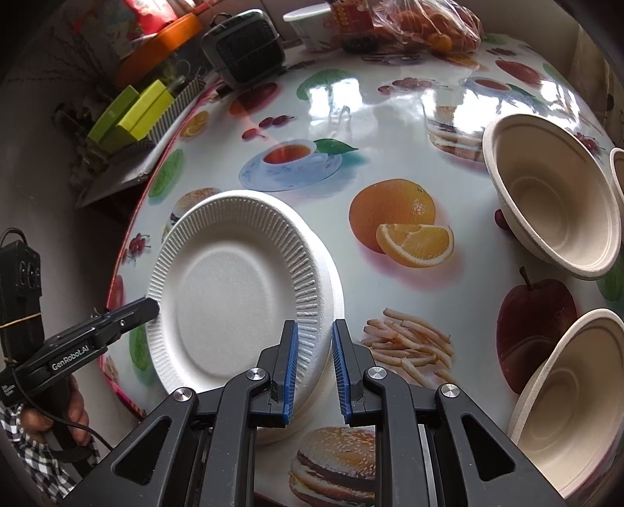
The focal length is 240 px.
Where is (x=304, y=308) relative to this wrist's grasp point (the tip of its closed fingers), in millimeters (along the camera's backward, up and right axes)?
(-3, 13, -5)

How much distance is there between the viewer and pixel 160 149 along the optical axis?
392 mm

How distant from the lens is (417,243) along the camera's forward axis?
15.4 cm

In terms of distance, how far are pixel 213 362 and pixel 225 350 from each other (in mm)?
16

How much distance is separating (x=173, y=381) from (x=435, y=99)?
1.223 feet

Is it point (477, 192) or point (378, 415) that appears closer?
point (378, 415)

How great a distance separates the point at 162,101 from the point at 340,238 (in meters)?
0.56

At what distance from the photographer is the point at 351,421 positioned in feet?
0.22

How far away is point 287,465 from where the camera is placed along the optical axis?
130 mm

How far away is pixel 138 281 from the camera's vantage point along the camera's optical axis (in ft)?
0.82

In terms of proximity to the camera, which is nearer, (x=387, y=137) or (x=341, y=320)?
(x=341, y=320)

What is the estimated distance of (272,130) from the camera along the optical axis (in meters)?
0.25

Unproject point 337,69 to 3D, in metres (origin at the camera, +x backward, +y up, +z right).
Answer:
(-0.261, 0.283, 0.038)

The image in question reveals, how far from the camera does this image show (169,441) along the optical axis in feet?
0.15

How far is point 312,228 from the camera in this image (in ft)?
0.61

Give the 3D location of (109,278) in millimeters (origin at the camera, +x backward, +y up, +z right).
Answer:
(-822, -59, -936)

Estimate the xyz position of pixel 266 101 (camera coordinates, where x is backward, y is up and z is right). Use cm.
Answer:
(-27.9, 23.1, -6.4)

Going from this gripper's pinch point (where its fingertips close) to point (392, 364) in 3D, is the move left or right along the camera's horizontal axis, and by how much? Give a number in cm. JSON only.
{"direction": "right", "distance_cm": 5.0}

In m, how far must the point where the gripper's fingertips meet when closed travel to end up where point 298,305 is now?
0.02

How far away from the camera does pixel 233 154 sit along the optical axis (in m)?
0.26

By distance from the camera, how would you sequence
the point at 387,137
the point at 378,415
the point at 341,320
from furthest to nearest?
the point at 387,137 > the point at 341,320 > the point at 378,415

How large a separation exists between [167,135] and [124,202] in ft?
1.92

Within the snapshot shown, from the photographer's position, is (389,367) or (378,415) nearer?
(378,415)

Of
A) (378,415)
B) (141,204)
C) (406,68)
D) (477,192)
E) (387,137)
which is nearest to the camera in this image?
(378,415)

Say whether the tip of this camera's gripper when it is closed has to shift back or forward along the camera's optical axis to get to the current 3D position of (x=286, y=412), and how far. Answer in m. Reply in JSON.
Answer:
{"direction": "back", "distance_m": 0.062}

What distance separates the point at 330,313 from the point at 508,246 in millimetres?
136

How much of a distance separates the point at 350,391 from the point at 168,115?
0.59 meters
